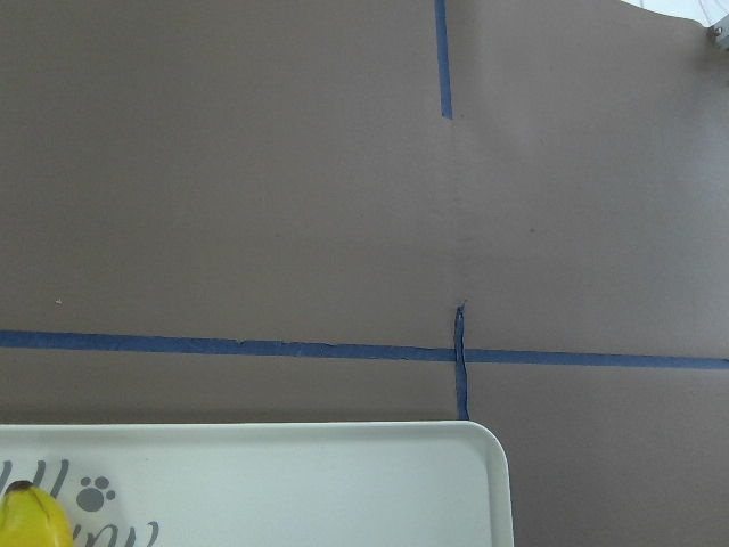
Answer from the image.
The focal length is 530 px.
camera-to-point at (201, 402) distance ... 33.1cm
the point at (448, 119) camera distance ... 45.8cm
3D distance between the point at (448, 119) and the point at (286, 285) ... 21.0cm
